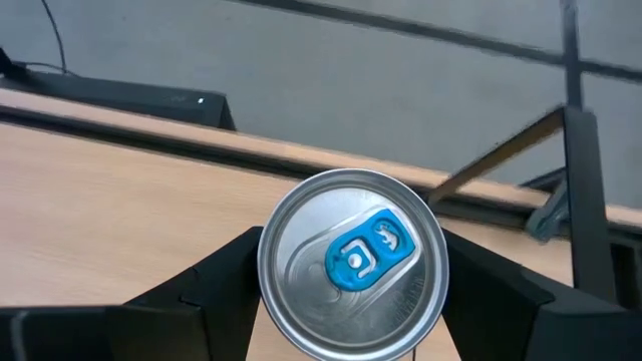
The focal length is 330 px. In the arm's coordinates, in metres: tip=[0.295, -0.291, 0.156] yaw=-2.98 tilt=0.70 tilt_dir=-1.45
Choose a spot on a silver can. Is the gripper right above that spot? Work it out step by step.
Silver can: at (353, 256)
Going straight down, the gripper lands at: (350, 236)
Gap right in the picture ≈ -0.001 m
Gap up in the picture ≈ -0.008 m
Picture right, in the arm's axes = (cos(yaw), sin(yaw)) = (cos(-2.98), sin(-2.98)) = (-0.987, -0.161)
Picture up, in the arm's axes = (-sin(yaw), cos(yaw)) = (0.161, -0.987)
Move = gap right · picture right + gap up · picture up = -0.001 · (-0.987, -0.161) + (-0.008) · (0.161, -0.987) = (0.000, 0.008) m
New position = tip + move = (0.295, -0.291) + (0.000, 0.008) = (0.295, -0.283) m
Length of the move = √(0.000² + 0.008²) = 0.008 m
Lined up (within 0.02 m)? 0.008 < 0.02, so yes
